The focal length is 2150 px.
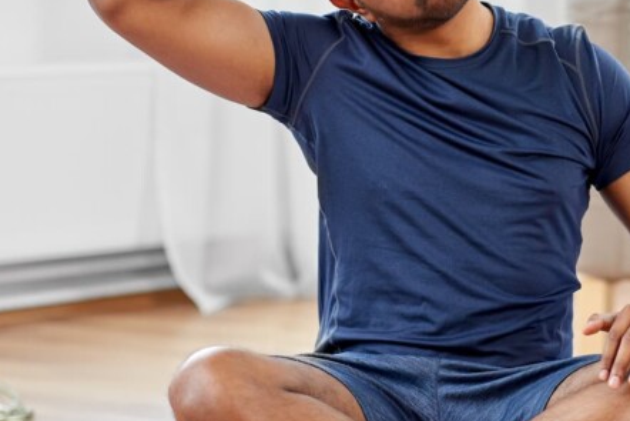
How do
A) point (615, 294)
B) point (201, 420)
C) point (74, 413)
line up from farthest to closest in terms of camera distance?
point (615, 294)
point (74, 413)
point (201, 420)

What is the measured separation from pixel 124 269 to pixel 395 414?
2458mm

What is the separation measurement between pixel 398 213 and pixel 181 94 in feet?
7.67

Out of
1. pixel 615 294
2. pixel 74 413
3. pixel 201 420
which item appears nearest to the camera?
pixel 201 420

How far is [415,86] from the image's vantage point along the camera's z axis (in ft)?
7.63

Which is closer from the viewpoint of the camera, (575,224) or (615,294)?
(575,224)

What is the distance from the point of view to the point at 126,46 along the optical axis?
4.73 metres

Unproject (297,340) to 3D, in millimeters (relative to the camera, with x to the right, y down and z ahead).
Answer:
(-33, 242, 4031)

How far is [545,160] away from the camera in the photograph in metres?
2.32

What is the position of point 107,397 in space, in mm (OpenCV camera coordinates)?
(-333, 299, 3465)

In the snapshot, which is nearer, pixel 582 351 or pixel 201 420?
pixel 201 420

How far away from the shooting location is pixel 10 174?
4.36 m

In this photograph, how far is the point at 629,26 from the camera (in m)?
3.87

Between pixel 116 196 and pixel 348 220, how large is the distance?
229cm

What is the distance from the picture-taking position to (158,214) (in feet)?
15.3

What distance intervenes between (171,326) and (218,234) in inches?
16.1

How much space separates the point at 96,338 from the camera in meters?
4.12

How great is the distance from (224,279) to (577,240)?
2324 millimetres

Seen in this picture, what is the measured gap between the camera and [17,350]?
157 inches

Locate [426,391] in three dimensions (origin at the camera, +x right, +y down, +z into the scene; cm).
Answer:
(12, 19, 227)

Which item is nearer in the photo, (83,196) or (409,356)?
(409,356)

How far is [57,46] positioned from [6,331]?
0.69 metres

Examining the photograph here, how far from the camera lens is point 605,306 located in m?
3.88
